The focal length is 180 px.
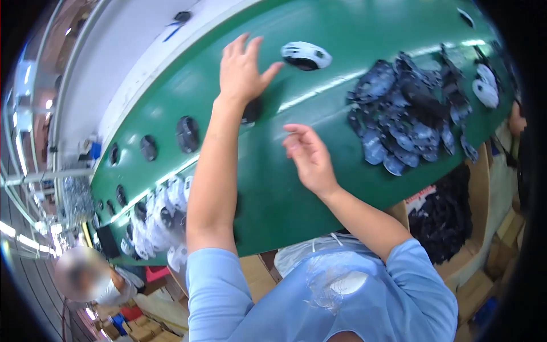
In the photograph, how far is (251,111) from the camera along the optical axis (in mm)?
395

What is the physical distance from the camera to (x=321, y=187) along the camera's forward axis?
299 mm

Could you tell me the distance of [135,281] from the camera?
1007mm

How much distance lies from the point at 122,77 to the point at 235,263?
3.545 ft

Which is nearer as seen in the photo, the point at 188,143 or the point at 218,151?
the point at 218,151

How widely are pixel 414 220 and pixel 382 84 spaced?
51.1cm

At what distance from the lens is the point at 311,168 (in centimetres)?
28.7

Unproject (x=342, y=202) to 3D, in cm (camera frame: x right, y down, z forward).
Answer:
(15.0, 6.2, 30.8)

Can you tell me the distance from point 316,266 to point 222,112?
0.367m

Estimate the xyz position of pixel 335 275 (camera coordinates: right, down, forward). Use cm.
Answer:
(15.4, 22.7, 30.7)

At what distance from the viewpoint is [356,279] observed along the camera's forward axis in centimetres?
24.4

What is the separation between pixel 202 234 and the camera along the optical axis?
25.9cm

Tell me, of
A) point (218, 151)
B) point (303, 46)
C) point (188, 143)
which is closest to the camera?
point (218, 151)

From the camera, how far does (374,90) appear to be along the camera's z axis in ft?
0.972

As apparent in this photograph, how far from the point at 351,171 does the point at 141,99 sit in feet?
2.634

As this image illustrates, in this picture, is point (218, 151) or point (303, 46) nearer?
point (218, 151)

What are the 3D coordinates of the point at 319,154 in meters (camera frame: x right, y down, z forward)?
(0.096, -0.028, 0.289)

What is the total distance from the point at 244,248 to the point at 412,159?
0.465 metres

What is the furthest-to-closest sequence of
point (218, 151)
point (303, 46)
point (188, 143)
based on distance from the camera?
point (188, 143)
point (303, 46)
point (218, 151)

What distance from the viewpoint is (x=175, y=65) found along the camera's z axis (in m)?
0.492

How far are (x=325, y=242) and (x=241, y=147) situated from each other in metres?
0.330

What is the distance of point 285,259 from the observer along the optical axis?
49.4 centimetres
